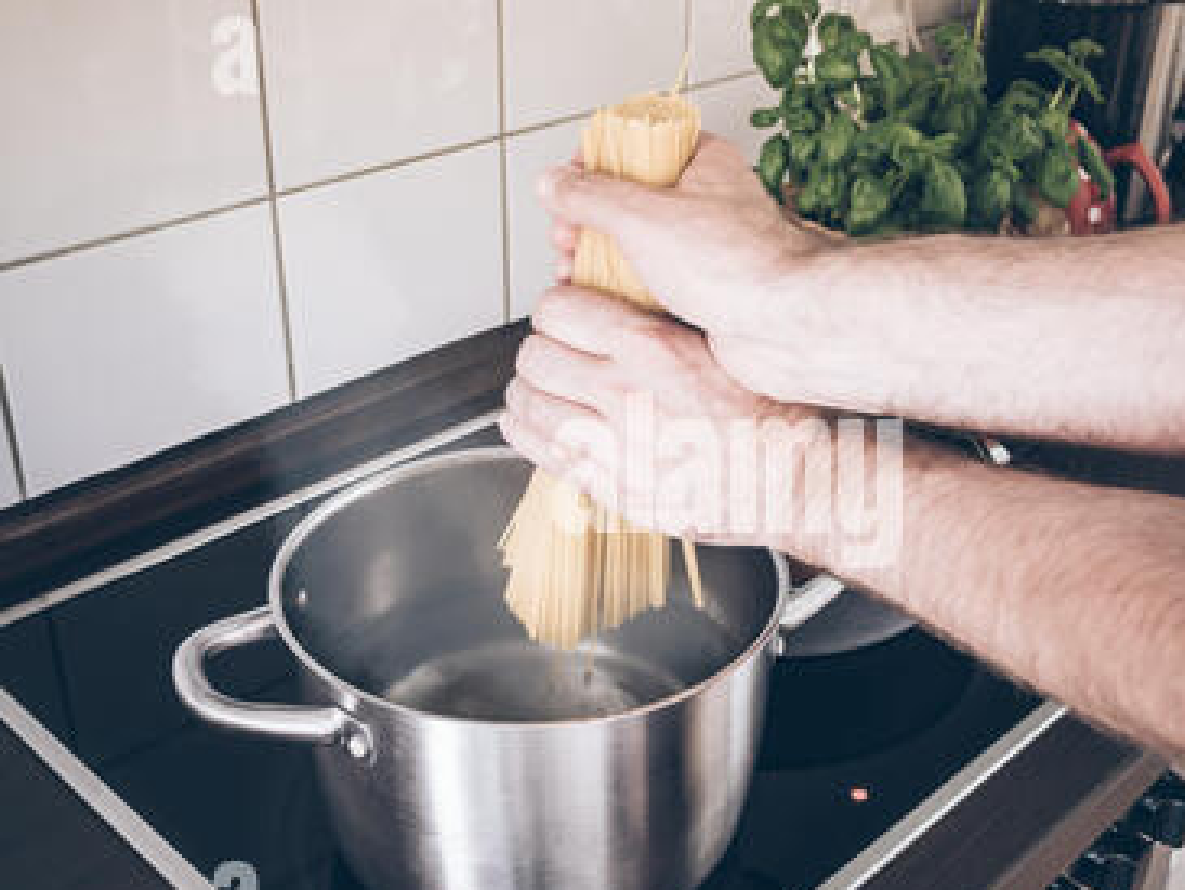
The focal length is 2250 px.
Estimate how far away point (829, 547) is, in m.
1.016
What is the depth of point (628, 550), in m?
1.087
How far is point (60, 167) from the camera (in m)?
1.093
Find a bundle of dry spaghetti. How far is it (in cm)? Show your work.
Pixel: (553, 514)
Endpoints: (573, 644), (644, 99)
Size in the image = √((644 − 573)² + (644 − 99)²) = 550 px
Physical size ≈ 26.2 cm
Depth = focal length × physical size ÷ size in the image = 2250 × 26.2 ÷ 550 = 107.2 cm
